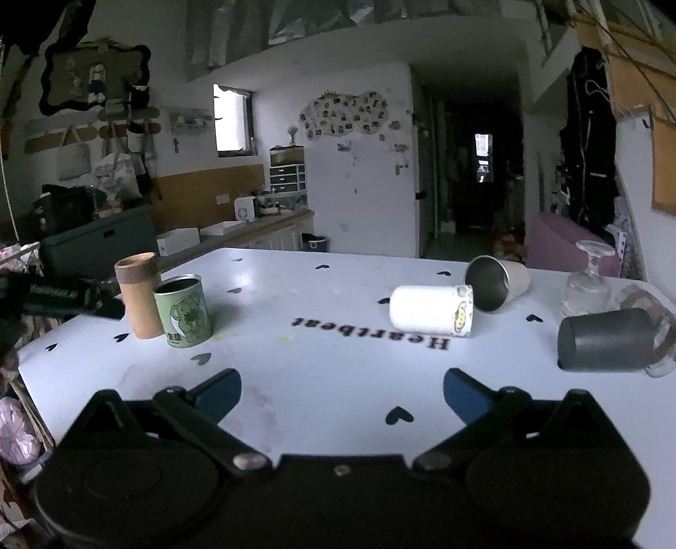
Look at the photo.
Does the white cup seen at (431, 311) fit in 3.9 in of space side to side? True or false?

True.

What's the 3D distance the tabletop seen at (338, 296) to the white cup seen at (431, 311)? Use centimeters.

19.2

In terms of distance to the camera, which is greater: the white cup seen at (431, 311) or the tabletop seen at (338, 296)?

tabletop

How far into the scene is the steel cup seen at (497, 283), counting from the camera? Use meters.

0.393

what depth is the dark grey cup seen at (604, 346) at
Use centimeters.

23.7

